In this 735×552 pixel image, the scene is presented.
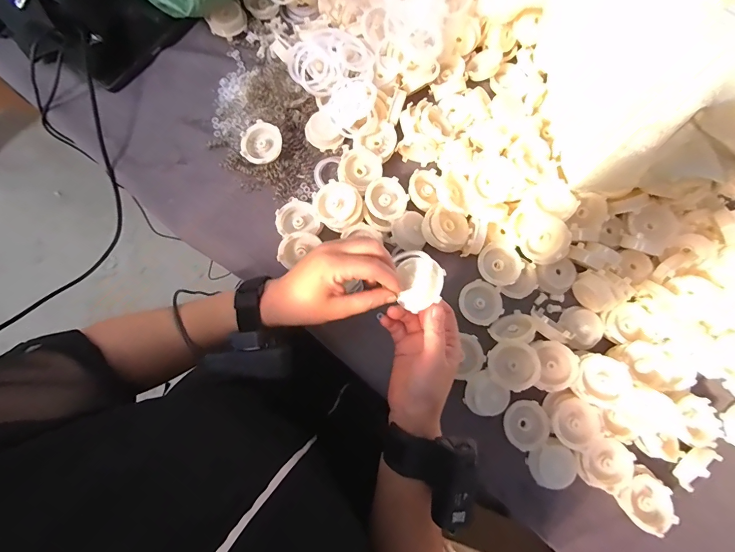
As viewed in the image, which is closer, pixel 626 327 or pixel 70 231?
pixel 626 327

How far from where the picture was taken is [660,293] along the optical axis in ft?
1.465

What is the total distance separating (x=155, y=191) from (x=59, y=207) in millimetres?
1029

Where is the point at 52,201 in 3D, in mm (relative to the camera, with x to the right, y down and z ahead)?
(-1034, -245, 1175)

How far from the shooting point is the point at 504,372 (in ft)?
1.338

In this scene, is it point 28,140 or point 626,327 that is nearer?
point 626,327

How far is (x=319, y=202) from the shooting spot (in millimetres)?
448

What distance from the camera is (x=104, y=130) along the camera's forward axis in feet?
1.565

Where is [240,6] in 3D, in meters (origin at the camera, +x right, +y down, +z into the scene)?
(-0.185, -0.392, 0.521)

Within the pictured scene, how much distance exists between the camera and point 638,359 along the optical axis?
0.424m

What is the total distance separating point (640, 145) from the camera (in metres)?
0.345

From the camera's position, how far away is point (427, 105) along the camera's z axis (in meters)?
0.472

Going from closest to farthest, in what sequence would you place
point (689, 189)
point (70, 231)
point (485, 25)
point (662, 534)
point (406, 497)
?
point (406, 497), point (662, 534), point (689, 189), point (485, 25), point (70, 231)

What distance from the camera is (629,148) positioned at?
1.156 feet

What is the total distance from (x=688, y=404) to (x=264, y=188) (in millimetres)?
584

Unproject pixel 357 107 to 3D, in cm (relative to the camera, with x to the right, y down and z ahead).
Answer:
(-1.3, -21.7, 46.1)

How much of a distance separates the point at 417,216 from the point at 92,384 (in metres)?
0.363

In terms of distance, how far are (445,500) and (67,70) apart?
676 millimetres

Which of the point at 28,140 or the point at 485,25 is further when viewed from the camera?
the point at 28,140

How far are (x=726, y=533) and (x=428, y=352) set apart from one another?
423 millimetres

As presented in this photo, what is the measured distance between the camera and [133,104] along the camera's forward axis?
512 millimetres

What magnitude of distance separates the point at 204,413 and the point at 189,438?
31 mm

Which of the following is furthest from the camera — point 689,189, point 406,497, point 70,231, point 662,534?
point 70,231
